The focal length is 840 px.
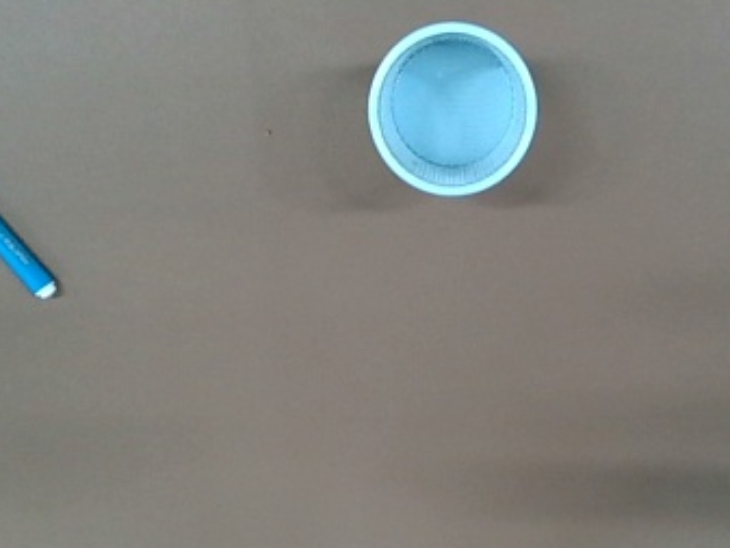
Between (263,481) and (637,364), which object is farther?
(263,481)

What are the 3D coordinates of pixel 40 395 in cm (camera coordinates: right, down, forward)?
(-23.5, 8.9, 62.2)

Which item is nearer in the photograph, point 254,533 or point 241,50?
point 241,50

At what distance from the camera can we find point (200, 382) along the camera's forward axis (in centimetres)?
60.8

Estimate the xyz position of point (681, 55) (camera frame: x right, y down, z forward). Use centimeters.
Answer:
(20.0, -13.8, 52.7)

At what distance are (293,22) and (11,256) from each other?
247 millimetres

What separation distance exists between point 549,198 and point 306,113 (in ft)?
0.55

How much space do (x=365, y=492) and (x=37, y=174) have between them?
0.32 metres

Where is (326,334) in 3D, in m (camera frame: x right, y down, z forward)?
(-0.026, 0.043, 0.592)

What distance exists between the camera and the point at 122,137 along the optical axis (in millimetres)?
573

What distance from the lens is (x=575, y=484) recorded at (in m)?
0.60

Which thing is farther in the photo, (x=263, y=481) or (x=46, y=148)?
(x=263, y=481)

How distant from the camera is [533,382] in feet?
1.92

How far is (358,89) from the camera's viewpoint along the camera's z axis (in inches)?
21.71

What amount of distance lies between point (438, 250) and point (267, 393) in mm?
161

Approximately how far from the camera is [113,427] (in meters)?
0.62

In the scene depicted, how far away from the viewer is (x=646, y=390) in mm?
579

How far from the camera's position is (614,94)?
1.760ft

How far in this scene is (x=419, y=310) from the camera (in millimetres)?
581

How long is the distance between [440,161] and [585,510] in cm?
27.9

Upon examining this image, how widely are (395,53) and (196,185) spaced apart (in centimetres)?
18.4
